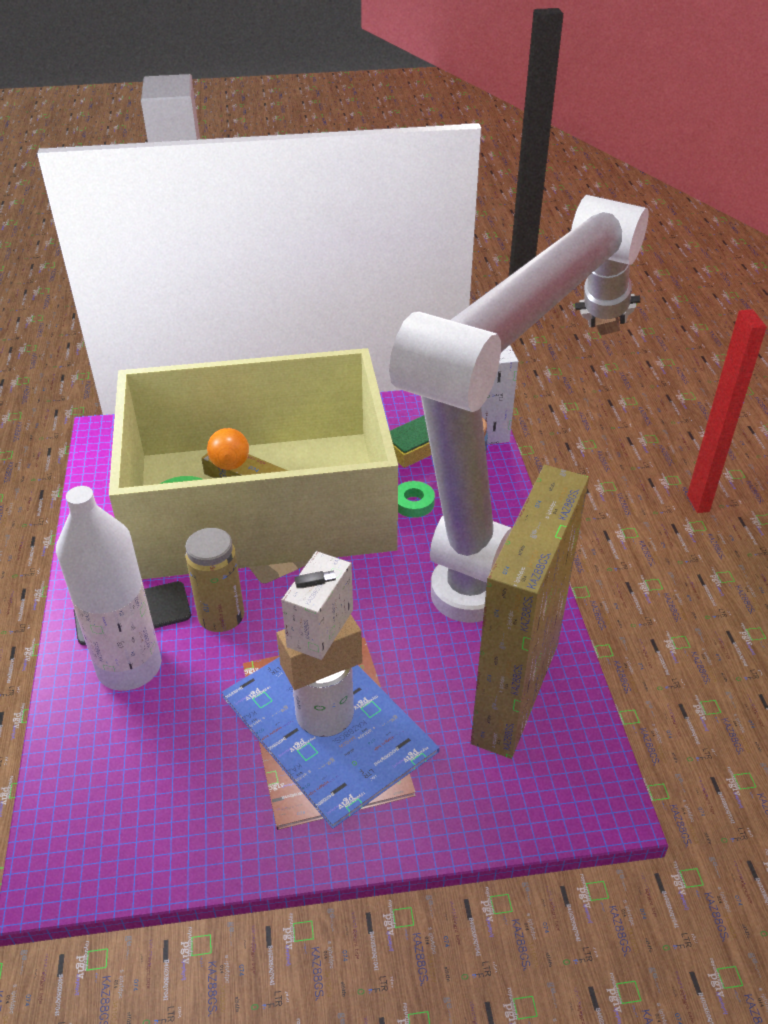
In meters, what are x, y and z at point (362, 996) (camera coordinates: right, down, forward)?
(-0.041, 0.917, 1.838)

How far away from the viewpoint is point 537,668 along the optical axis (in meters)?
1.196

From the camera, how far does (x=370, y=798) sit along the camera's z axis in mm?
1161

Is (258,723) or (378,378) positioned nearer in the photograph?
(258,723)

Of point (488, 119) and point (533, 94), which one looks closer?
point (533, 94)

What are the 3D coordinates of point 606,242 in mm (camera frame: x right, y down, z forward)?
(305, -370, 1332)

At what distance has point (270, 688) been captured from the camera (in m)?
1.270

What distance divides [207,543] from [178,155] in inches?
31.96

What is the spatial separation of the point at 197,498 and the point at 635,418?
210.9cm

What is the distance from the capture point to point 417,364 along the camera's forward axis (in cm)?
98.3

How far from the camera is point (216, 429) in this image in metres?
1.633

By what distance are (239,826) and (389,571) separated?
452 mm

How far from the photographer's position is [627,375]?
130.76 inches

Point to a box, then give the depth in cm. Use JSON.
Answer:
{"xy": [318, 607], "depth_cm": 103.8}

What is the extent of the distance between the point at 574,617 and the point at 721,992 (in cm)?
96.1

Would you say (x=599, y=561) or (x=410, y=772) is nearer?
(x=410, y=772)

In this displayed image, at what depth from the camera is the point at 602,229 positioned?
1.340 metres

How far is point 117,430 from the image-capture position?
1.428 meters
